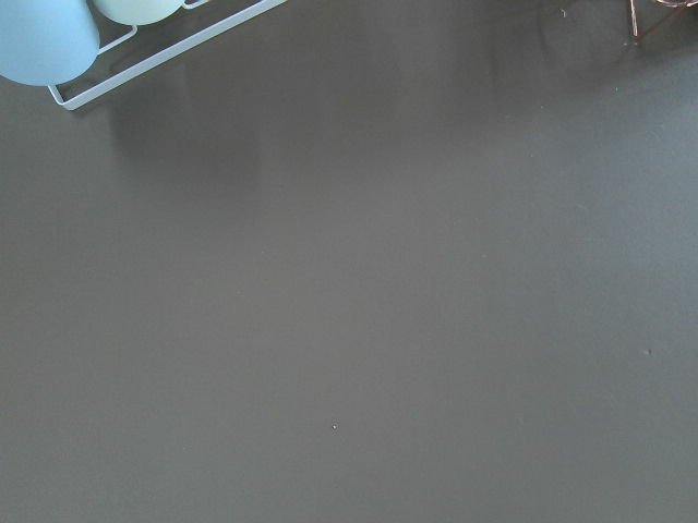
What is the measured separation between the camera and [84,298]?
42.4cm

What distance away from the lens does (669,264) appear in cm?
44.2

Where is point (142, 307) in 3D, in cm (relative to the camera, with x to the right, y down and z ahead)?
(-17.4, 3.6, 42.6)

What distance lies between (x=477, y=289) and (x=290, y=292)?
0.524 feet

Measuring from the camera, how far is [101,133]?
0.427 meters

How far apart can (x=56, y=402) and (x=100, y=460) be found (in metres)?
0.061

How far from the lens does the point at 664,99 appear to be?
0.445m

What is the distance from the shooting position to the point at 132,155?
42.8cm

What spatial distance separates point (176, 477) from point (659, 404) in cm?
41.9

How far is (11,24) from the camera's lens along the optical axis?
0.300 metres

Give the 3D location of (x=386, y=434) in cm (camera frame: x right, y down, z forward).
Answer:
(3.2, 14.4, 43.1)

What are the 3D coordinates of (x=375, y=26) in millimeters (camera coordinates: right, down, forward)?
(23, -206, 438)

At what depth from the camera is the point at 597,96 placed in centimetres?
44.3

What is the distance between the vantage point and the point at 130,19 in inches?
13.53

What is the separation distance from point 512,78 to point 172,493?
45.7 cm

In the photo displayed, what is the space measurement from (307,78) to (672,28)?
0.327 metres

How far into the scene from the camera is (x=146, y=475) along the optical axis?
0.423 metres

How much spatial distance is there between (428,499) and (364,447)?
0.070 meters
